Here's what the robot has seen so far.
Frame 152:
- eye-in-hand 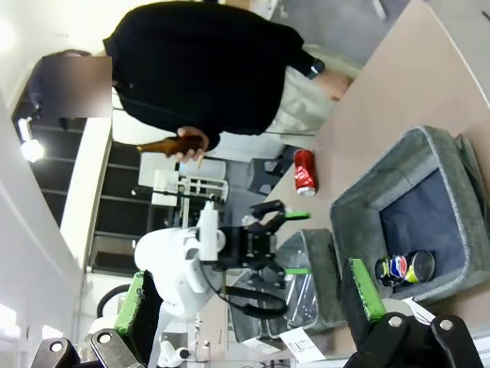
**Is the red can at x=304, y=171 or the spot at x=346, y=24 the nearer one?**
the red can at x=304, y=171

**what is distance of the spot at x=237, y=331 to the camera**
117 cm

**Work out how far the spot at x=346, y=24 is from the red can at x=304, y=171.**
191 cm

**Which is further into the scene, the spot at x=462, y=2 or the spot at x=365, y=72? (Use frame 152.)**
the spot at x=462, y=2

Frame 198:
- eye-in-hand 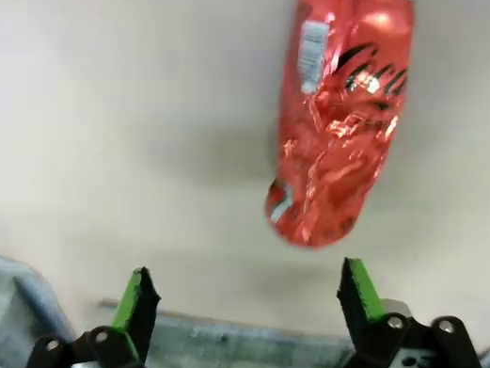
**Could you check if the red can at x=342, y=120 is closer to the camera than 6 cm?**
no

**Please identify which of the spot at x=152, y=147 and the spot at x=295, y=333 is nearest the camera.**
the spot at x=152, y=147

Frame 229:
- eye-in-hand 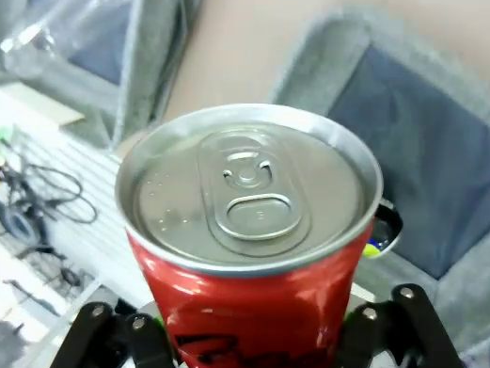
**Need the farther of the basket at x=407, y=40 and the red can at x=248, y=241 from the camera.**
the basket

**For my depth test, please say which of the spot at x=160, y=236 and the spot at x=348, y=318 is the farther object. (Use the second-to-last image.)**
the spot at x=160, y=236

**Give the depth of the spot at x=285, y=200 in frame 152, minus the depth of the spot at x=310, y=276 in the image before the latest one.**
89 cm

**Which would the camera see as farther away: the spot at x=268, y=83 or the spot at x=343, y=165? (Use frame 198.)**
the spot at x=268, y=83

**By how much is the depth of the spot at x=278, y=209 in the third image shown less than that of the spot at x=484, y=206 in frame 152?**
28 cm

